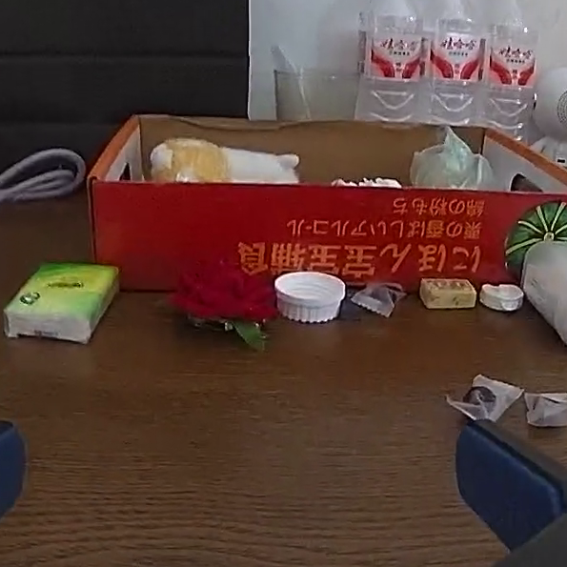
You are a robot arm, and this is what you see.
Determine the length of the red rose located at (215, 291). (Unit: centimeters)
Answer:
5.2
